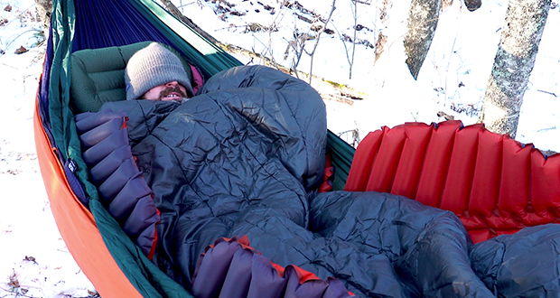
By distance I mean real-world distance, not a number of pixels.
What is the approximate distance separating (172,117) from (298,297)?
2.79 feet

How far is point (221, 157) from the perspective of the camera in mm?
1510

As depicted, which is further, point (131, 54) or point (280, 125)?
point (131, 54)

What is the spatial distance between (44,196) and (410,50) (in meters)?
2.48

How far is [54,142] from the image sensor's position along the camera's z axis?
1.41 meters

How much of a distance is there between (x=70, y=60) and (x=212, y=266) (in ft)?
3.61

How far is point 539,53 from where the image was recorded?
4094 mm

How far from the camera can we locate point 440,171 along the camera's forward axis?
142 centimetres

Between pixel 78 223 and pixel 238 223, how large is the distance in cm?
39

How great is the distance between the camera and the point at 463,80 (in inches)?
150

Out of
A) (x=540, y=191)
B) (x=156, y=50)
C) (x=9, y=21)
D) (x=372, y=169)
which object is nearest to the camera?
(x=540, y=191)

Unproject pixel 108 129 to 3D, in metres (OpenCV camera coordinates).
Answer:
(-0.46, -0.05, 1.33)

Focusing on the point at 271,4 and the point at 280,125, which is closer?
the point at 280,125

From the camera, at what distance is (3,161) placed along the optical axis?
225 cm

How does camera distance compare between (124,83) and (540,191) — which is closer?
(540,191)

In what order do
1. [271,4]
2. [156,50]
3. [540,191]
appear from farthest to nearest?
[271,4], [156,50], [540,191]

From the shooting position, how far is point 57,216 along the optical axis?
1.41m

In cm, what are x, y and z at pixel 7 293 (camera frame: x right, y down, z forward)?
(-86, 45, 155)

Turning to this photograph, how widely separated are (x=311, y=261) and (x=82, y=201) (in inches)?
22.4

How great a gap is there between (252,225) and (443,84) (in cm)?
297

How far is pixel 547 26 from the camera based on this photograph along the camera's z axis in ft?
14.6

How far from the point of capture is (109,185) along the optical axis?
1232 millimetres

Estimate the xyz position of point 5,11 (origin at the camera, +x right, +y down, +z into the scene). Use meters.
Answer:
(-2.15, -1.08, 3.84)
